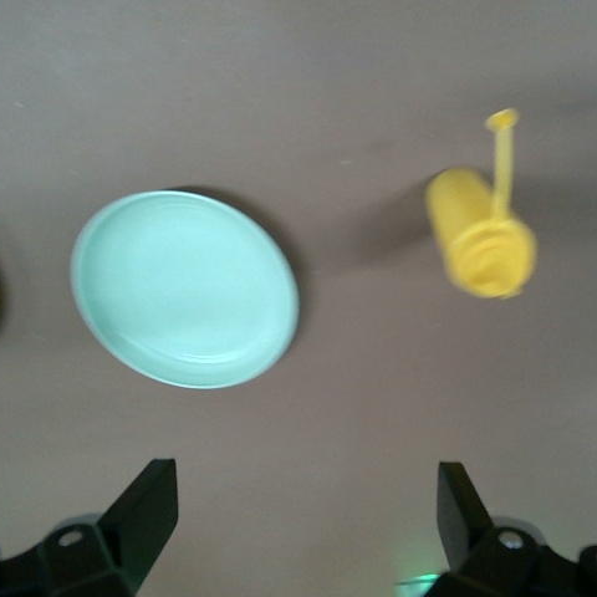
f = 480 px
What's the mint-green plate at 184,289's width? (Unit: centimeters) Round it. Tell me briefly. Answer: Just about 20 cm.
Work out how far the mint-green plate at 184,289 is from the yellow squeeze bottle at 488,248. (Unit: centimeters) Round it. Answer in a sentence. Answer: I get 29 cm.
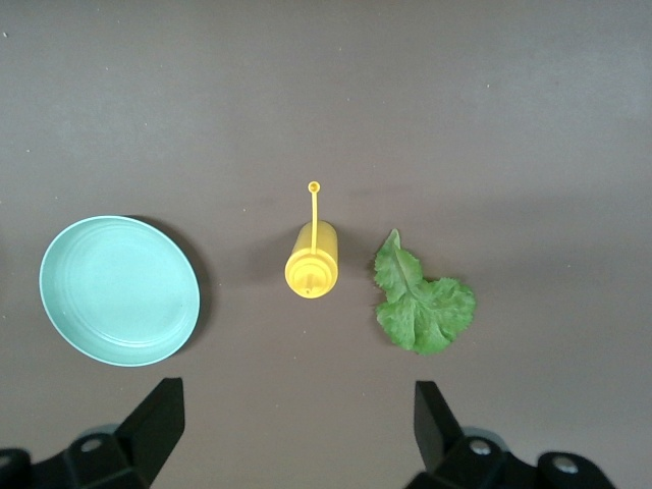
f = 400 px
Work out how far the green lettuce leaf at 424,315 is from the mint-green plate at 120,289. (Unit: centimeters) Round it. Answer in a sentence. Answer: I get 39 cm.
